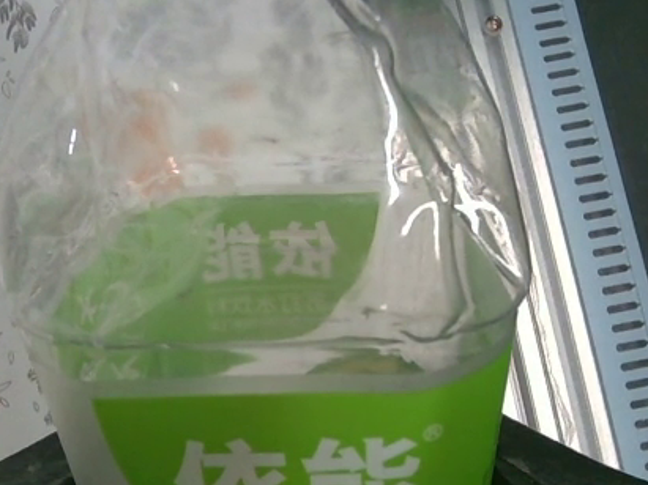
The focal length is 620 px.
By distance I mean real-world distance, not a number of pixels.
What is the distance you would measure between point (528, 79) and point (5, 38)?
12.81 inches

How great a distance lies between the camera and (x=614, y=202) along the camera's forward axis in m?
0.37

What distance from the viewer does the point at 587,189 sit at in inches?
14.64

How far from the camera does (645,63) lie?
389mm

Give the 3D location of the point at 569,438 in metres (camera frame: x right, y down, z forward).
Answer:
(0.138, 0.110, 0.342)

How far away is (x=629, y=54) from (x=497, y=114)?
92mm

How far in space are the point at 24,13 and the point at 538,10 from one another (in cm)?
32.1

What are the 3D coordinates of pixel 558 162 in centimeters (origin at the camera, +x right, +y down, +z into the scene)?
(13.9, -4.6, 37.5)

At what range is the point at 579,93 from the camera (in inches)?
15.14

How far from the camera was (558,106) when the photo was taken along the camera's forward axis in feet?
1.26

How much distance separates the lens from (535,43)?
391 mm

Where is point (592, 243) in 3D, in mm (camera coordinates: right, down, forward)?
(156, 1, 365)

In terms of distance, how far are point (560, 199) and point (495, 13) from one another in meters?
0.12

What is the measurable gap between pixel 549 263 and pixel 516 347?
53 mm

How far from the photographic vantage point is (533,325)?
35.5cm

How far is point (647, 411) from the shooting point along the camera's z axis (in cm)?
34.5

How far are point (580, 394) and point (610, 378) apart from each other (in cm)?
1.9

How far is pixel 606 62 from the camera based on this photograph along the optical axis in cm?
38.9
